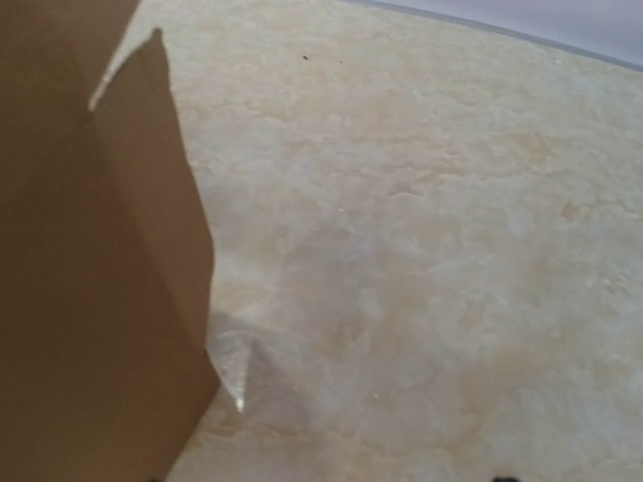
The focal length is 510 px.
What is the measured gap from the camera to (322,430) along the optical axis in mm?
308

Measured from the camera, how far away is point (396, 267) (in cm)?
37.2

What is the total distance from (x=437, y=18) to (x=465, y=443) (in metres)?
0.46

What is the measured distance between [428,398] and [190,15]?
500mm

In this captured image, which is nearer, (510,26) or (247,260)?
(247,260)

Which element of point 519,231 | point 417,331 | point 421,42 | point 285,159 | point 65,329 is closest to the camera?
point 65,329

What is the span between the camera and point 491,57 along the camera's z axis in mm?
512

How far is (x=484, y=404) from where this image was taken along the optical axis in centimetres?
31.3

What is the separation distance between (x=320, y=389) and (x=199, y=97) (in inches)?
12.13

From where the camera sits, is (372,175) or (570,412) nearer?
(570,412)

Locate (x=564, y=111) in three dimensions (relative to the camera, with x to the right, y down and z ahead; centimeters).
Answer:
(24.3, -12.7, 46.5)

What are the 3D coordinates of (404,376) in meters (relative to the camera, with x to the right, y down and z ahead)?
(0.057, 0.088, 0.326)

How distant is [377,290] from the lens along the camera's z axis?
36.2 cm

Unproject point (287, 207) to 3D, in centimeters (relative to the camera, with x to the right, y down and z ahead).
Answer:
(-2.3, -2.7, 40.6)

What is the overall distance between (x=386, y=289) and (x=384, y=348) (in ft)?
0.15

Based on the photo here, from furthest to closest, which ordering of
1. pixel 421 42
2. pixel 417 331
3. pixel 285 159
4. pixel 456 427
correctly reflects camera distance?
pixel 421 42
pixel 285 159
pixel 417 331
pixel 456 427

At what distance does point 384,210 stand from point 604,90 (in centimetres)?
29.3

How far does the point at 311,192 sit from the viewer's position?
1.359 ft

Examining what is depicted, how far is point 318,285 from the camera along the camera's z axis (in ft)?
1.20

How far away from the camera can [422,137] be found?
44.6cm

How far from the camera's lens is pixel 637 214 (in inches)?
15.52

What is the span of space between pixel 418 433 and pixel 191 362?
147mm

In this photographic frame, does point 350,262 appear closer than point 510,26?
Yes
